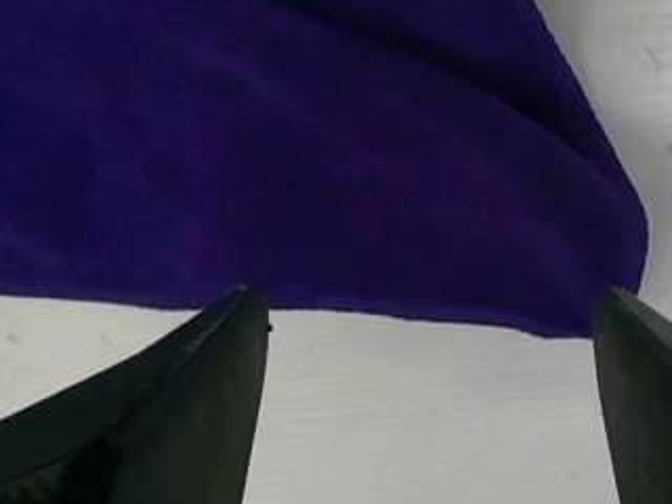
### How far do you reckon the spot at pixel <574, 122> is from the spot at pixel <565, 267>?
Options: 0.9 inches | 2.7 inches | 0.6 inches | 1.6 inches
1.6 inches

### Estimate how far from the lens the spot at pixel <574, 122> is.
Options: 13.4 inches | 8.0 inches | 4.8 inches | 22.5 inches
8.0 inches

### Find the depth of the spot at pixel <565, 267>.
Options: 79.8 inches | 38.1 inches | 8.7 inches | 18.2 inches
8.7 inches

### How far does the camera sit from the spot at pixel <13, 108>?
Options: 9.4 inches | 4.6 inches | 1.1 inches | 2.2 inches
9.4 inches

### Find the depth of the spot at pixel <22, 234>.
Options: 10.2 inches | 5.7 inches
10.2 inches

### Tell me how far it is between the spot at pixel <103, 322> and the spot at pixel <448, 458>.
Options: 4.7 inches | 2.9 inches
4.7 inches

